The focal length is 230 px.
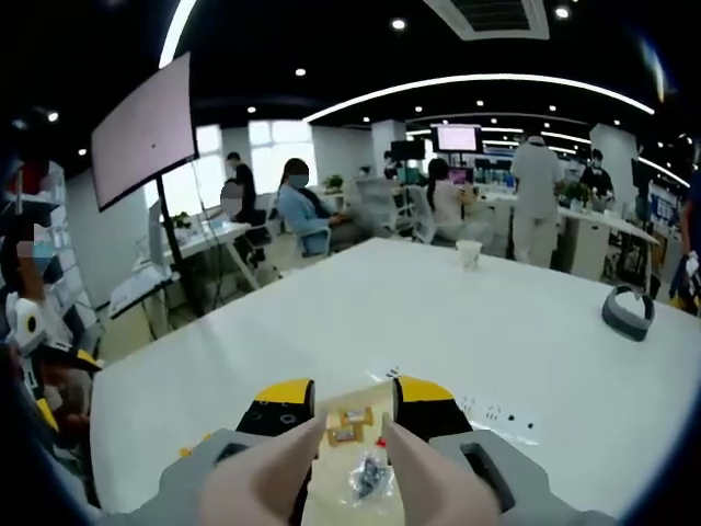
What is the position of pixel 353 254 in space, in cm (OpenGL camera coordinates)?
(-0.5, 6.1, -84.8)

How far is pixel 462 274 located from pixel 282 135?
205.11 inches

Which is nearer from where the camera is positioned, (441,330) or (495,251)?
(441,330)

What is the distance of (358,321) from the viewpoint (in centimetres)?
47.1

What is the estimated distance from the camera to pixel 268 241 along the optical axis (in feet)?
7.577

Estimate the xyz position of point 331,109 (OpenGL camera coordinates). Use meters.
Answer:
(-0.483, 3.375, -3.946)

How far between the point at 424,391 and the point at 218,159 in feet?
16.181

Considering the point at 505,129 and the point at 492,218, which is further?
the point at 505,129

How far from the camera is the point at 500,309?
435mm

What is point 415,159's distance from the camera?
3.262m

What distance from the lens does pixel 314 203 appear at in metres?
1.924

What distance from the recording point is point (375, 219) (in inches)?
75.25

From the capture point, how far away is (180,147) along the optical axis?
1.360 ft

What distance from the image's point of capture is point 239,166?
2906 mm

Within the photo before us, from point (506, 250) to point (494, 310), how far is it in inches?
82.08

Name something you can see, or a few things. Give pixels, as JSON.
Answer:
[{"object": "tray", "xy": [329, 482]}]

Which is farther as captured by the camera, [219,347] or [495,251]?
[495,251]

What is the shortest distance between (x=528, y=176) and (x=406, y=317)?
5.974 ft
